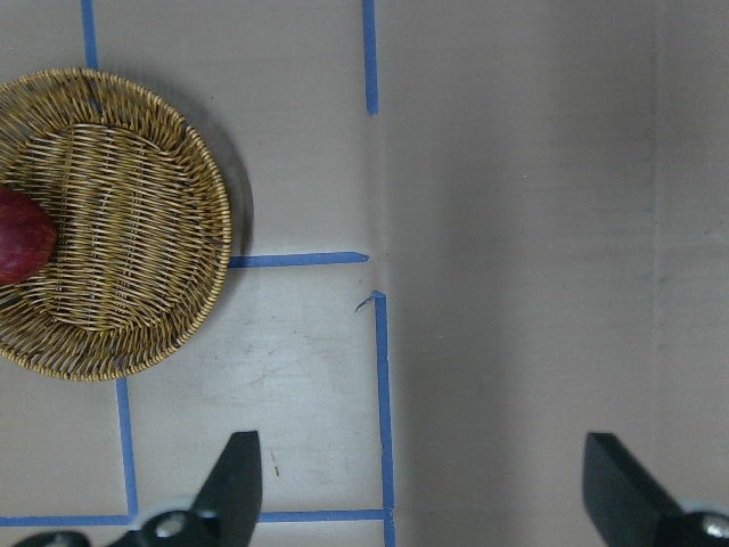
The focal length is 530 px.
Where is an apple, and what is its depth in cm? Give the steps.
Pixel: (26, 225)
Edge pixels: (28, 197), (28, 277)
Span in the image = 277 - 197 = 80 px
Actual span: about 6.3 cm
Distance = focal length * actual span / span in the image = 530 * 6.3 / 80 = 41.7 cm
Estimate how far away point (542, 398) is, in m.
0.465
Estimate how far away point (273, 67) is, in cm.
44.1
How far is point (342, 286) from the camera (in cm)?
45.8
